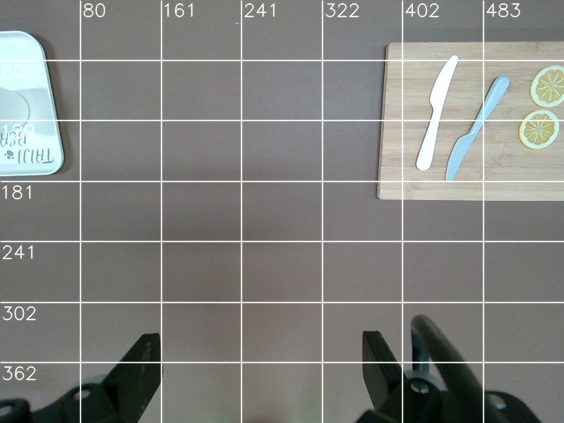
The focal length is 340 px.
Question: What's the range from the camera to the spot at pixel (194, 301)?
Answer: 62.2 cm

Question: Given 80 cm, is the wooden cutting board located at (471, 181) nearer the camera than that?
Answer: Yes

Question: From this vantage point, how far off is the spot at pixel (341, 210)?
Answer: 57.5 cm

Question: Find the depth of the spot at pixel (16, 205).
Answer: 59.0 cm

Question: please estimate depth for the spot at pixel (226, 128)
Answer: 55.0 cm

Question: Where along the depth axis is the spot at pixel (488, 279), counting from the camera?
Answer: 59.5 cm

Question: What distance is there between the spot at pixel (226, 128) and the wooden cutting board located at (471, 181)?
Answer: 40.6 cm

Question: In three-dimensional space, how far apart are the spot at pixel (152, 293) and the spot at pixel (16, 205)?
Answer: 28.0 cm

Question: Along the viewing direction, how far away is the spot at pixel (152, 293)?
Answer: 62.1 cm

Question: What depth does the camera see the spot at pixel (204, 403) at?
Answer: 67.2 cm

